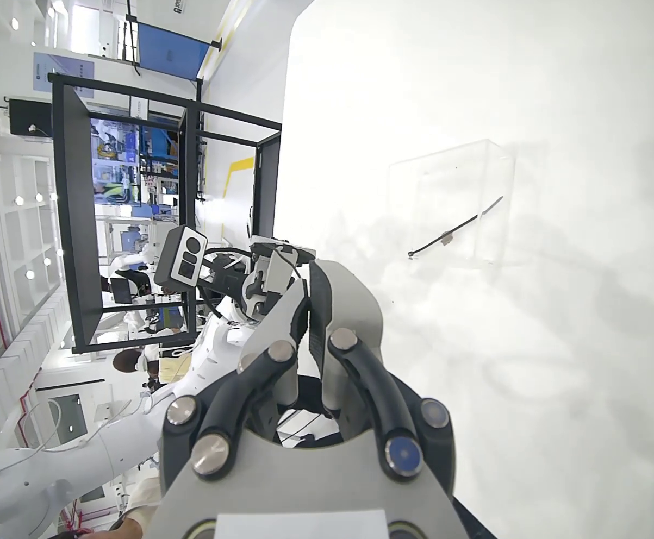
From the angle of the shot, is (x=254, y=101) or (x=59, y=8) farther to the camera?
(x=59, y=8)

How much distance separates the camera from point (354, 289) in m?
0.091

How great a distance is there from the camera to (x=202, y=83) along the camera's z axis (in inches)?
145.36

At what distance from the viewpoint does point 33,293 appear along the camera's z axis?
3356mm

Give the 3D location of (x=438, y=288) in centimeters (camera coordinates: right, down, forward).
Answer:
(11.1, 2.0, 26.6)

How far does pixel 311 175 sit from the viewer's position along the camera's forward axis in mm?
460

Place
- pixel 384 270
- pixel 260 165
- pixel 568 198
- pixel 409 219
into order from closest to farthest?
pixel 568 198
pixel 409 219
pixel 384 270
pixel 260 165

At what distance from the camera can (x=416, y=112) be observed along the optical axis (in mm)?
275

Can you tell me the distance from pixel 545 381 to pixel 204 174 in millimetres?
5062

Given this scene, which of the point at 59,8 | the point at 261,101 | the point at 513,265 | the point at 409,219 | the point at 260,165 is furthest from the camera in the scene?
the point at 59,8

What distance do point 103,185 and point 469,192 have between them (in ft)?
15.611

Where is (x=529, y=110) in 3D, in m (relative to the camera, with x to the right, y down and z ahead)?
(0.156, -0.122, 0.189)

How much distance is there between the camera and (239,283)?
31.3 centimetres

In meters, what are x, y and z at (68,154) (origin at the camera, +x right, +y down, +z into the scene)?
(-0.722, -0.320, 0.646)

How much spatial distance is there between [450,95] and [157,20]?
3890 millimetres

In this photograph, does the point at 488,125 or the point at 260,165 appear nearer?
the point at 488,125

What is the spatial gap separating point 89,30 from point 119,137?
4.912 feet

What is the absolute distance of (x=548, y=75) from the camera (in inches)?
6.92

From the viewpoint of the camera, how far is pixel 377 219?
1.090 feet

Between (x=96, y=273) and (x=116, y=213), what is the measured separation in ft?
11.949

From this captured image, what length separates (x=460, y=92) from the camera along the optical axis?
0.764ft

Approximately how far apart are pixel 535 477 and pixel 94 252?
1.238 meters

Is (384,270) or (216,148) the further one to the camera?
(216,148)
